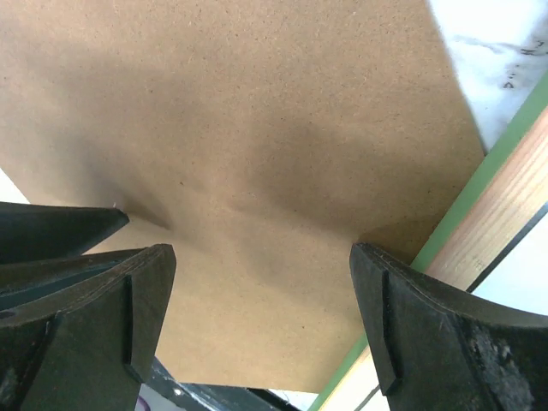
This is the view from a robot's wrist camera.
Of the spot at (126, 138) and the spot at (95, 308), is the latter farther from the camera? Nope
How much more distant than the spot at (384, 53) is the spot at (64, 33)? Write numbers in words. Two inches
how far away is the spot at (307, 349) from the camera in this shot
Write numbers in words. Eight inches
